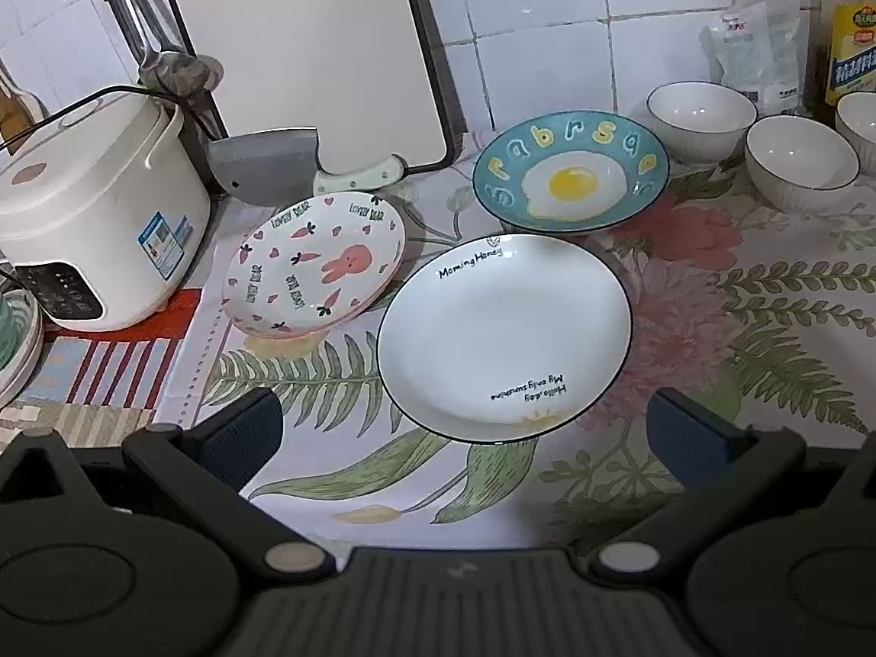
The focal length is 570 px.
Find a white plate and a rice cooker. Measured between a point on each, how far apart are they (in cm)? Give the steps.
White plate: pixel (503, 335), depth ~ 48.6 cm
Rice cooker: pixel (90, 215), depth ~ 48.9 cm
Gap across the image ~ 42.5 cm
Depth gap = 48.9 - 48.6 = 0.3 cm
Straight-line distance = sqrt(gap across the image**2 + depth gap**2) = sqrt(42.5**2 + 0.3**2) = 42.5 cm
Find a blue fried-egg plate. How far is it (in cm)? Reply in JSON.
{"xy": [569, 180], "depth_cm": 60.2}
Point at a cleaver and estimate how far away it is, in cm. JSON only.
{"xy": [269, 163], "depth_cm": 67.7}
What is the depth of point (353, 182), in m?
0.668
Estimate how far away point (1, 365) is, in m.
0.563
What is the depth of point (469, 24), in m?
0.609
